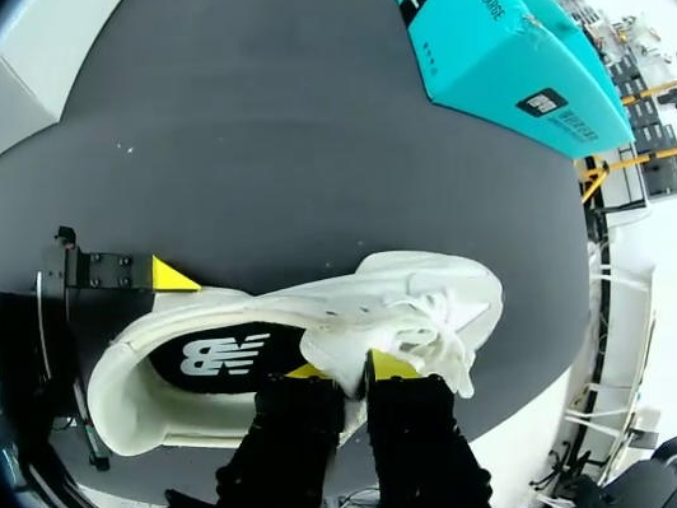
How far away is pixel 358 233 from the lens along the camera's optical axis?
0.218 metres

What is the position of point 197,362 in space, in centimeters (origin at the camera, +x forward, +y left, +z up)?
(14.0, 8.7, -6.6)

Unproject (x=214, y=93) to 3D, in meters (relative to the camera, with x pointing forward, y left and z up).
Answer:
(0.187, 0.110, 0.138)

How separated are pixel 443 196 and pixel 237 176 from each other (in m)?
0.188

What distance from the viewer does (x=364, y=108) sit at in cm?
22.6

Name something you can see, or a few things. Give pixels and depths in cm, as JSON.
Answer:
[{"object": "tongue", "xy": [359, 335], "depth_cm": 11.2}, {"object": "insole", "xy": [223, 355], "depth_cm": 14.5}]

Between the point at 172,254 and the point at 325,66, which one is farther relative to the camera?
the point at 325,66

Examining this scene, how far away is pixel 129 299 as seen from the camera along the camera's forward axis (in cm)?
16.0

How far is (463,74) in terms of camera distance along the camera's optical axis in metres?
0.194

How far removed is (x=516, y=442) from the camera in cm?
130.4

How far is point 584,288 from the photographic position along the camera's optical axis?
34.8cm

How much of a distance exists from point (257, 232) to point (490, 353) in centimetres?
27.3

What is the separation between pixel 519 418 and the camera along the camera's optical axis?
130.2cm

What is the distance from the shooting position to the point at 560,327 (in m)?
0.312

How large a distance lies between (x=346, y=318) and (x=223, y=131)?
6.95 inches

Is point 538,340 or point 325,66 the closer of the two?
point 325,66

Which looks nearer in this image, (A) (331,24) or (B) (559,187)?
(A) (331,24)

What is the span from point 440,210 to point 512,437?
80.46 inches
